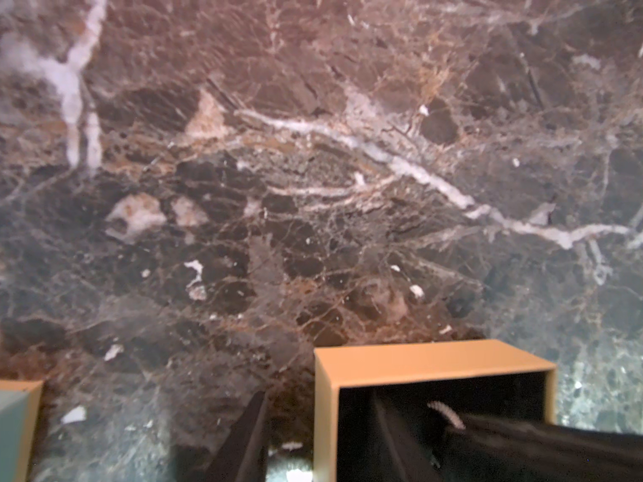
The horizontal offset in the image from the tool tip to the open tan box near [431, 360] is 0.04 m right.
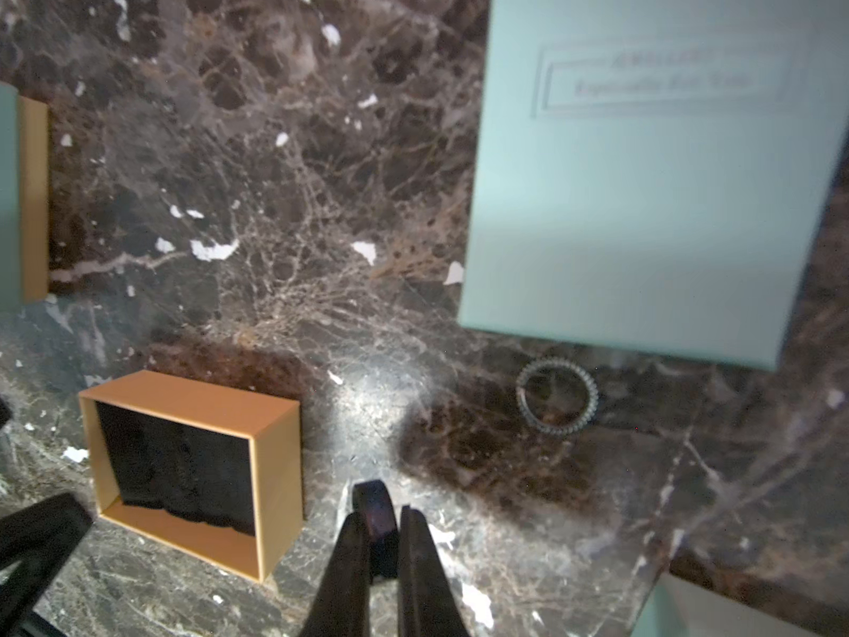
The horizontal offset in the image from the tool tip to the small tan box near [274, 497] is 0.03 m left.
